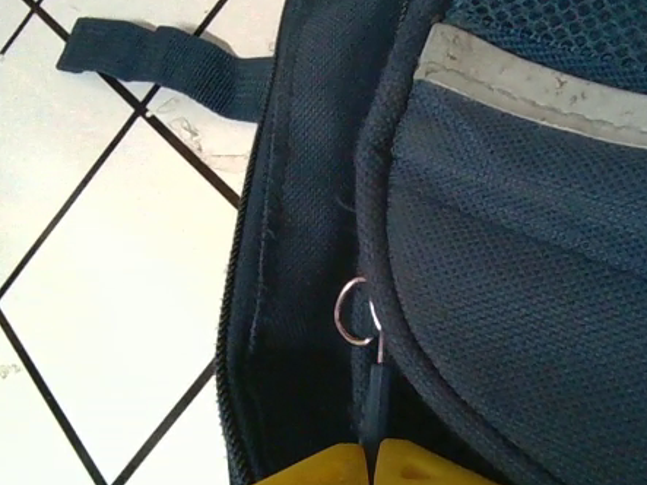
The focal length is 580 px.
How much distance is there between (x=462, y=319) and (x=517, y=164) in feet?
0.080

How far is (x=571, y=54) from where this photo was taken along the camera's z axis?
9.1 cm

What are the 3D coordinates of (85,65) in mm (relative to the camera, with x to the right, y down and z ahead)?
(-99, -74, 248)

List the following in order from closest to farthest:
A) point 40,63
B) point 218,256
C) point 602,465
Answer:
1. point 602,465
2. point 218,256
3. point 40,63

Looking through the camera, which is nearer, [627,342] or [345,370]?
[627,342]

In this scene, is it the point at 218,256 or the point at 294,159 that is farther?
the point at 218,256

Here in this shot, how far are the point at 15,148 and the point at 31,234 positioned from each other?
0.149 feet

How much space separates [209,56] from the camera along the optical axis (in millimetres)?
215

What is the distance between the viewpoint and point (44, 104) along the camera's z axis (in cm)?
25.8

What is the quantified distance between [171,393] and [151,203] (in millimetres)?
69

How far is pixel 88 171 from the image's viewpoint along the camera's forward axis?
0.234 metres

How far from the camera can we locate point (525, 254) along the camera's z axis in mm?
83

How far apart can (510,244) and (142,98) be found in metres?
0.185

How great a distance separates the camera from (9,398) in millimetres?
221

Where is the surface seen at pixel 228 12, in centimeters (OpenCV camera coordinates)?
(-3.5, -8.6, 22.1)

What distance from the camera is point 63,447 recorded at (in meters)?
0.202

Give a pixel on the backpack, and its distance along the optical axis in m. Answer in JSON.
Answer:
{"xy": [619, 332], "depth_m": 0.075}

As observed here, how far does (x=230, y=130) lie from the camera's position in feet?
0.674
